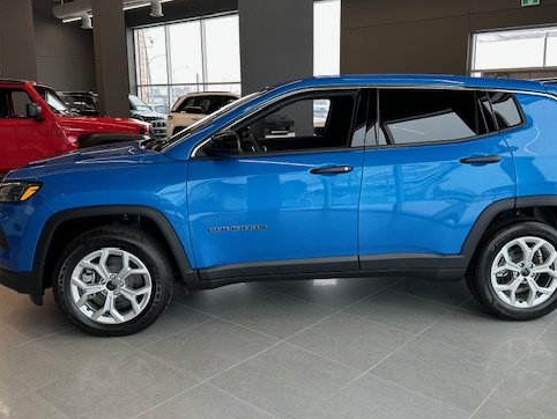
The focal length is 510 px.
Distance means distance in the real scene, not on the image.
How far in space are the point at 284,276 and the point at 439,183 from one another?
3.78 feet

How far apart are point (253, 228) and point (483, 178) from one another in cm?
150

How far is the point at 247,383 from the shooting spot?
9.16 feet

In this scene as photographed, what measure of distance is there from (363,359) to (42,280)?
2045mm

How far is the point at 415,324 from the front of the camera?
3.45 meters

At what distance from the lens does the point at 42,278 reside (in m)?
3.30

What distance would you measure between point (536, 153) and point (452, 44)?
1020cm

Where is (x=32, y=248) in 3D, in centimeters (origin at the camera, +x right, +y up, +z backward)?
(-149, -23, -322)

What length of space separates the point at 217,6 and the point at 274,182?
17.4 m

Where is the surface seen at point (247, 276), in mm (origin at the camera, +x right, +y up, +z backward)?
(-193, -425, -3299)

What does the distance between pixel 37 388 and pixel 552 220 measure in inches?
135

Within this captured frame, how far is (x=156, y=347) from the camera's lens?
127 inches

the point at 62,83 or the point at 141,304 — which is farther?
the point at 62,83

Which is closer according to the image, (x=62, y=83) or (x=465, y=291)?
(x=465, y=291)

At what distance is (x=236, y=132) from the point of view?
3315 mm

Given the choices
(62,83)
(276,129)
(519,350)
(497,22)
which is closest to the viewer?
(519,350)

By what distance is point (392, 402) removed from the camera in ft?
8.41

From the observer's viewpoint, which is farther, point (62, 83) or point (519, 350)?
point (62, 83)

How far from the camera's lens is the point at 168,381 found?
2.84 metres

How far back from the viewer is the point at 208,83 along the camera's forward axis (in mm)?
20705

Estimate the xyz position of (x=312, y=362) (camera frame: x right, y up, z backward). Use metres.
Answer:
(0.20, -0.89, -2.98)

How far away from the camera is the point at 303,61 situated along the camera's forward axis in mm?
6954

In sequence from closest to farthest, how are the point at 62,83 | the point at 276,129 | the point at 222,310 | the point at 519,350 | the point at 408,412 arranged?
the point at 408,412, the point at 519,350, the point at 222,310, the point at 276,129, the point at 62,83
